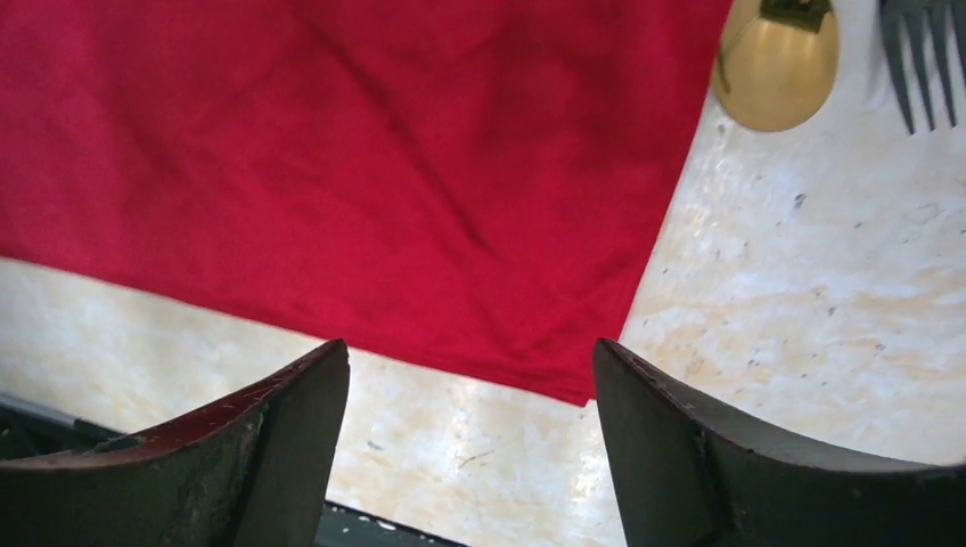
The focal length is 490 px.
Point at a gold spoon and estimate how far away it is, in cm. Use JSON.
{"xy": [772, 76], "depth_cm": 16.1}
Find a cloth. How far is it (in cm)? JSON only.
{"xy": [370, 171], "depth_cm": 23.2}
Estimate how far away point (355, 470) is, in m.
0.35
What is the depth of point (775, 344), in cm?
23.0
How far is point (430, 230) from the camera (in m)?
0.24
